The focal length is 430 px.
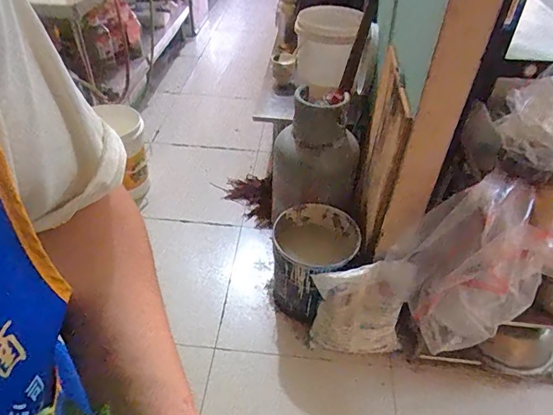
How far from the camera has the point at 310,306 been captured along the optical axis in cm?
139.3

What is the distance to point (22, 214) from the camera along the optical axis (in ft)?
0.828

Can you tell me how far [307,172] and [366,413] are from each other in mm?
841

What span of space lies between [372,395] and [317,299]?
402 millimetres

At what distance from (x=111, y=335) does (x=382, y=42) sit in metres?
1.419

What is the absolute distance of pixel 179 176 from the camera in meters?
2.158

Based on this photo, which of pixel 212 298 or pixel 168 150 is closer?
pixel 212 298

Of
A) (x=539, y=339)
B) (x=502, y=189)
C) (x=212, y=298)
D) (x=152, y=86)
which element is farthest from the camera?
(x=152, y=86)

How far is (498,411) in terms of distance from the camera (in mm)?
1360

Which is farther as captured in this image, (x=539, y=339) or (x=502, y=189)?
(x=539, y=339)

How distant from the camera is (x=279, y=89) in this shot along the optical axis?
6.111ft

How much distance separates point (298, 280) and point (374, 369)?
1.368 ft

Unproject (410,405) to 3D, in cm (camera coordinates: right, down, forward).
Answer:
(44.6, 65.7, 142.1)

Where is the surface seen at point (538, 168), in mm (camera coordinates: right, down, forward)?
(637, -93, 1037)

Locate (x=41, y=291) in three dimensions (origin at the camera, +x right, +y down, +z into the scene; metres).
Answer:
(-0.161, 0.057, 0.293)

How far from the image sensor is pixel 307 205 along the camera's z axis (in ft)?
5.015

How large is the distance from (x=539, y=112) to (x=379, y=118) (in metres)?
0.426

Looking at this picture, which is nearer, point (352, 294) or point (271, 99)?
point (352, 294)

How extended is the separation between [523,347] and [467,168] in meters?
0.610

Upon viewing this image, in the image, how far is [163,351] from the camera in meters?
0.327

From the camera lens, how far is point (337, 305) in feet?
4.348

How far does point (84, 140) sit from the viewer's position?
33.8 centimetres

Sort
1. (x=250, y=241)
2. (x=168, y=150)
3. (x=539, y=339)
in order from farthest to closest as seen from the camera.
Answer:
1. (x=168, y=150)
2. (x=250, y=241)
3. (x=539, y=339)
